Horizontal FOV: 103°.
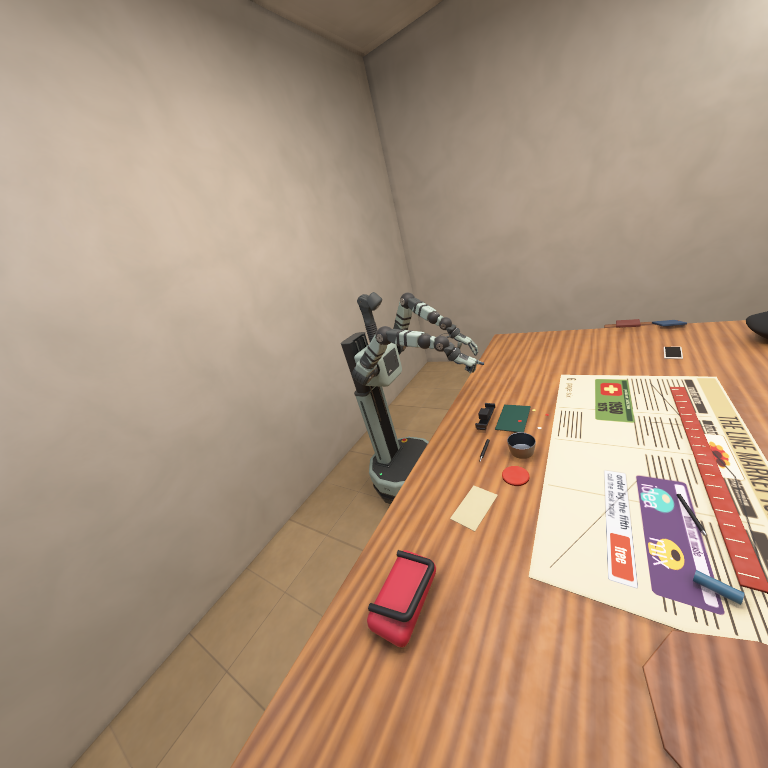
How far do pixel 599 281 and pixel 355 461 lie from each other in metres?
2.801

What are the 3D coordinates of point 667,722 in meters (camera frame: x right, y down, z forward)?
(0.545, 0.651, 0.583)

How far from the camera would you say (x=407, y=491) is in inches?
50.12

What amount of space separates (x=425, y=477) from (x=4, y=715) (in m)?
1.889

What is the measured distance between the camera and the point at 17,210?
1172mm

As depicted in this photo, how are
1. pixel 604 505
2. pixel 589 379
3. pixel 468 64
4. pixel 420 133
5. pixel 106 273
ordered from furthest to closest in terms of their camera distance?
1. pixel 420 133
2. pixel 468 64
3. pixel 589 379
4. pixel 106 273
5. pixel 604 505

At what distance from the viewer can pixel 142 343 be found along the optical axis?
4.970ft

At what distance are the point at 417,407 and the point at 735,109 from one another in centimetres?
311.1

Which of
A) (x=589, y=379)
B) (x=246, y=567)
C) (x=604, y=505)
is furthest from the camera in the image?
(x=246, y=567)

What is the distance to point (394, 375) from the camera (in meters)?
1.844

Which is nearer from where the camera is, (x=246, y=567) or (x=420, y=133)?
(x=246, y=567)

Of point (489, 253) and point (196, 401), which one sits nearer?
point (196, 401)

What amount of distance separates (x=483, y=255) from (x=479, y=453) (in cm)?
256.3

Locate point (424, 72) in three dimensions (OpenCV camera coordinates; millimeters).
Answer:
(360, -2771, 2698)

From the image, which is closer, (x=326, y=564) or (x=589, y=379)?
(x=589, y=379)

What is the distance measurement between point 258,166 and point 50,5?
942mm

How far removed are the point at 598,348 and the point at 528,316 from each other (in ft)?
4.887

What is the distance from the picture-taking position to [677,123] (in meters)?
2.151

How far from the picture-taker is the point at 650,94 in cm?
214.6

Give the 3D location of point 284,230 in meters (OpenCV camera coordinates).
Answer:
(-0.720, -1.111, 2.195)

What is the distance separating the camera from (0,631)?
1170mm

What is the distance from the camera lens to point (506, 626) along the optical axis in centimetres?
78.6

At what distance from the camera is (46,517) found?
4.137ft
